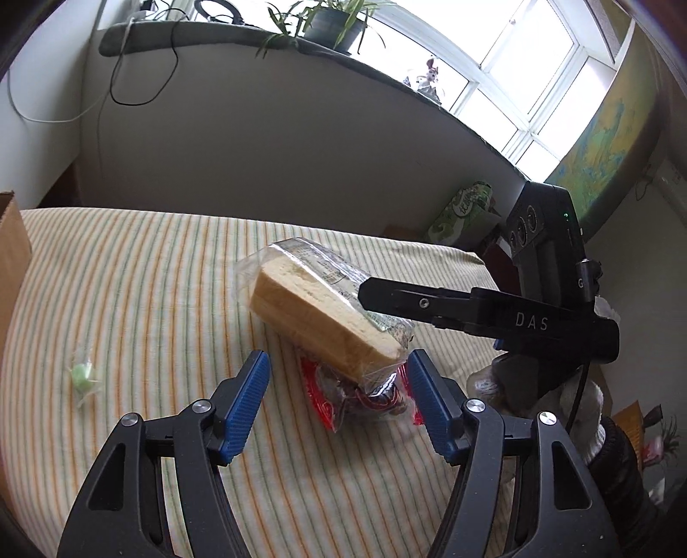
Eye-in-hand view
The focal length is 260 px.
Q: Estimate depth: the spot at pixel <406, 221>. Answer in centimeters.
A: 85.5
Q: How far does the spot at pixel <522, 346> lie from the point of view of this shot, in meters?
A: 0.105
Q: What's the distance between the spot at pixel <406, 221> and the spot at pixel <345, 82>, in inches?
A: 20.1
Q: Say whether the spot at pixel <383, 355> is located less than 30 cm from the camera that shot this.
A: Yes
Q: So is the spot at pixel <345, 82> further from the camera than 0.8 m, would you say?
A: No
